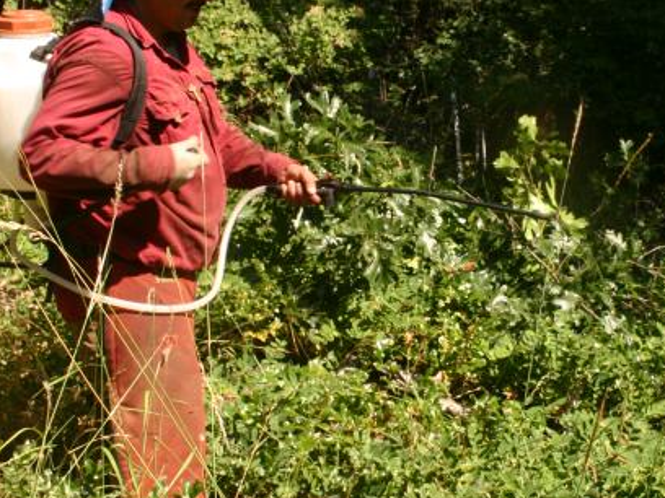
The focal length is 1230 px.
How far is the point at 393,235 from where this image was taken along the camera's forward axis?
4.76m

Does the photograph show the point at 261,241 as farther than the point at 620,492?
Yes

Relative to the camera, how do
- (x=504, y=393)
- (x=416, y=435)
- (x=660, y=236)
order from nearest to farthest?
(x=416, y=435)
(x=504, y=393)
(x=660, y=236)

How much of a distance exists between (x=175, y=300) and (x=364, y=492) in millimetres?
709

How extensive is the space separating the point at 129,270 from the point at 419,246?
1.89 metres

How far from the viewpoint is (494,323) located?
4.56 meters

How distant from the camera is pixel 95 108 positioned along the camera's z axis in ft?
9.82

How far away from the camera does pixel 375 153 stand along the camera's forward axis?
5.06 m

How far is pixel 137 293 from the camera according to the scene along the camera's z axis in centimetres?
322

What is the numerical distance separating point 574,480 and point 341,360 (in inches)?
62.9

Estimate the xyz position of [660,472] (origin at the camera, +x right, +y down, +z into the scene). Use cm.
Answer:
(79, 54, 290)

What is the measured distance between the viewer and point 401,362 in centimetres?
455

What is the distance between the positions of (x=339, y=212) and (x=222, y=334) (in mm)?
661

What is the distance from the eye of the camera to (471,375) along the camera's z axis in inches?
175

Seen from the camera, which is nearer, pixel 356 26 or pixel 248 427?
pixel 248 427

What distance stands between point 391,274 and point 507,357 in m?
0.60

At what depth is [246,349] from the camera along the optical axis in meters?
4.22

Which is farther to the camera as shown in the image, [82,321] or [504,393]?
[504,393]

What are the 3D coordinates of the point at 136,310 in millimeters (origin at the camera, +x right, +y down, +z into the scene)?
(-500, 156, 3186)

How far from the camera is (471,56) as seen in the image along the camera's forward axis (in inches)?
332

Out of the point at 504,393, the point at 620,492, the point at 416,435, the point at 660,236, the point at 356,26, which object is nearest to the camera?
the point at 620,492

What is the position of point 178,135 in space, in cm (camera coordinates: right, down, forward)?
(-39, -29, 315)

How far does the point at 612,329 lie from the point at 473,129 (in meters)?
3.33
